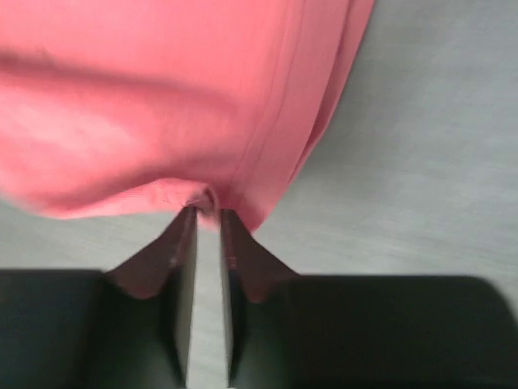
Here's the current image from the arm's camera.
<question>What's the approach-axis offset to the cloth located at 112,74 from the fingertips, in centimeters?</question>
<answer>7.0 cm.</answer>
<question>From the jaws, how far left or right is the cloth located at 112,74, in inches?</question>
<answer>1.8 in to the left.</answer>
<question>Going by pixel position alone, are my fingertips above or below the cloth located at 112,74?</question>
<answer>Below.</answer>
